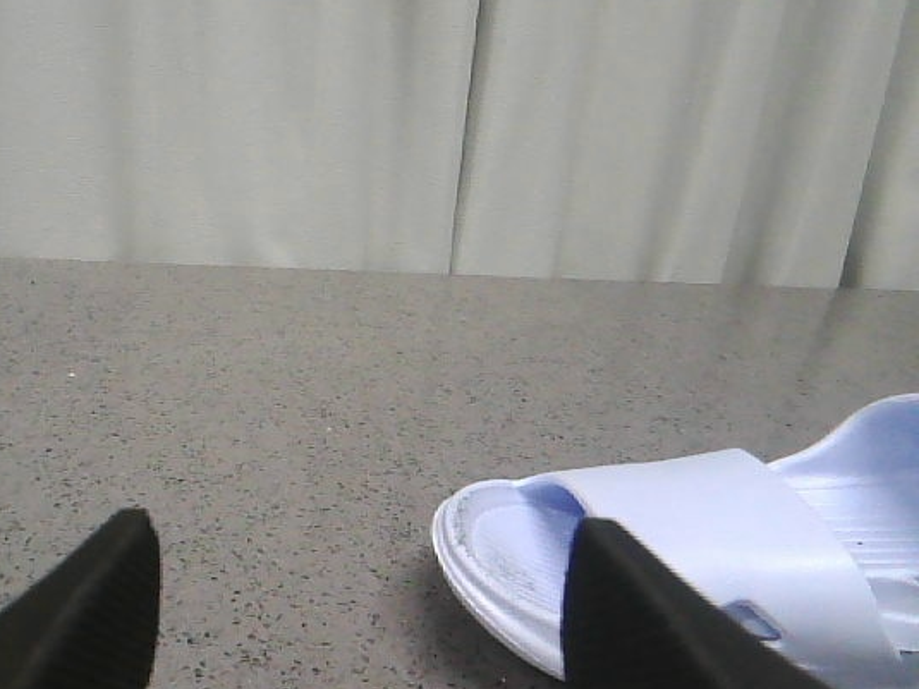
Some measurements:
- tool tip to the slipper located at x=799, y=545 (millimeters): 206
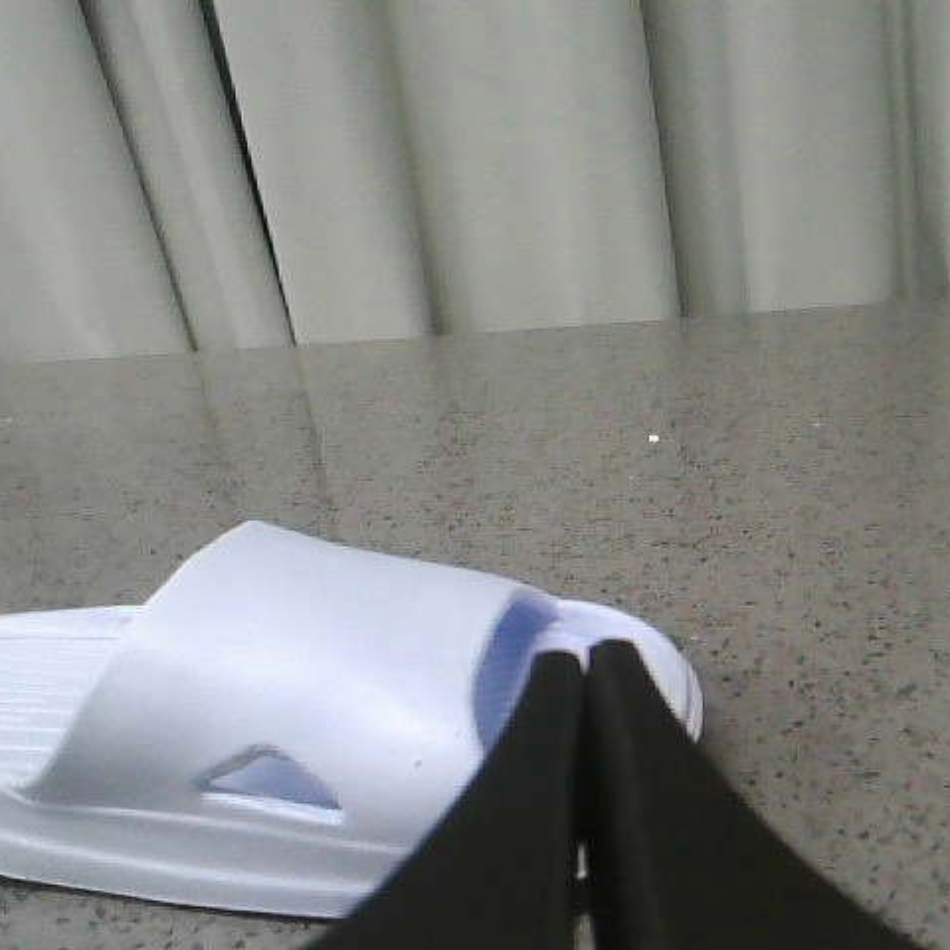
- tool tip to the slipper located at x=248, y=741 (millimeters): 117
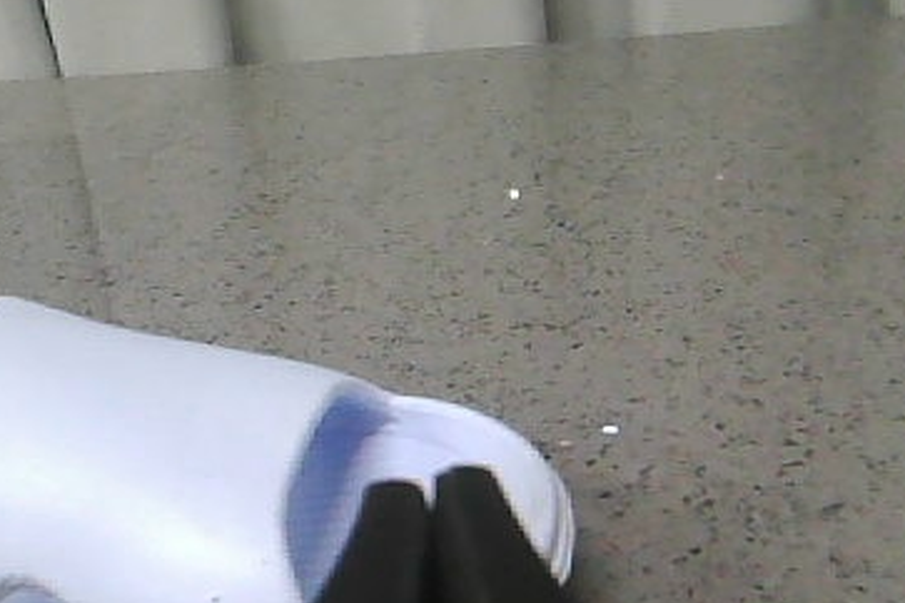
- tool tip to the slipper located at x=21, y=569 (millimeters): 113
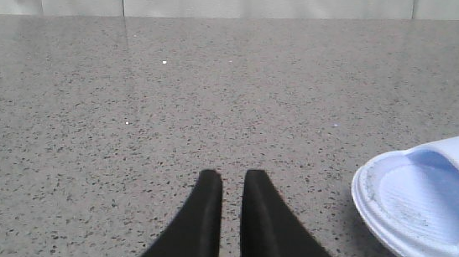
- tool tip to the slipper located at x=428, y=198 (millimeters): 146
